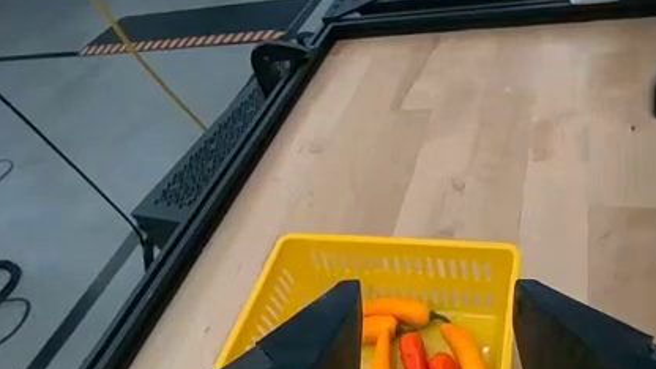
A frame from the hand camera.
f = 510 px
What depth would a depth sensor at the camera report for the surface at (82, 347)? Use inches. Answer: ~61.5 inches
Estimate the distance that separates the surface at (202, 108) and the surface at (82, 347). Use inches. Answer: ~47.8 inches
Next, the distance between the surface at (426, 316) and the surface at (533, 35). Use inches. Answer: ~14.7 inches
